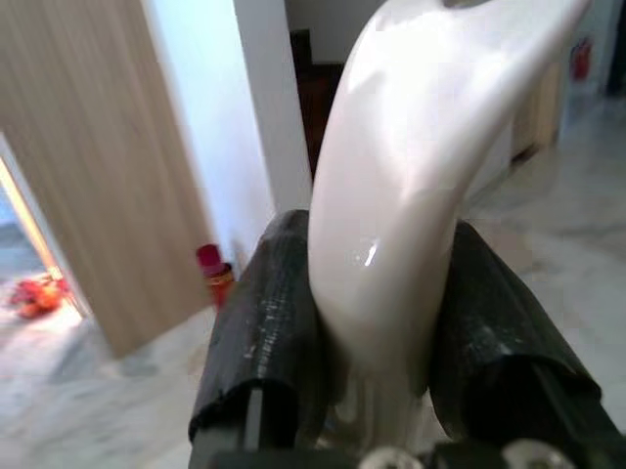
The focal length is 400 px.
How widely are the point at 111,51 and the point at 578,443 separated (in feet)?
4.046

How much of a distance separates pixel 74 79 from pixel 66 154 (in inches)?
7.58

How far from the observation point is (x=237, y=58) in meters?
0.886

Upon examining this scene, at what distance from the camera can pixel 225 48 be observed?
89.8 centimetres

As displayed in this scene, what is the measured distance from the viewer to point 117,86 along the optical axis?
106.3 cm

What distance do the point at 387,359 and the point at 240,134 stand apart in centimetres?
97.7

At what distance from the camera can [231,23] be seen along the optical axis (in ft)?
2.815

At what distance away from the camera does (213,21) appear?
34.96 inches

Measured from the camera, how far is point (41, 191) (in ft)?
3.324

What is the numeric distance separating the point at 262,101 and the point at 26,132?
0.589 meters

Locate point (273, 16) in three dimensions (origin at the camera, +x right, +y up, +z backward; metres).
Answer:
(-0.092, 0.490, -0.898)

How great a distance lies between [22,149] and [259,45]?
63.7 centimetres

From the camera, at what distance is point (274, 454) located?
0.085 metres

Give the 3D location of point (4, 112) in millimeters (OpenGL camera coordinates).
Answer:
(-730, 278, -931)

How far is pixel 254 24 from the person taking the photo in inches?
34.49

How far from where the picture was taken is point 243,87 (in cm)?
91.2

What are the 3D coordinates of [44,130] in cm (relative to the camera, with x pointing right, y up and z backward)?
(-67.4, 25.1, -98.5)

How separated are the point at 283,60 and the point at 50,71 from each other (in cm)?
57.5
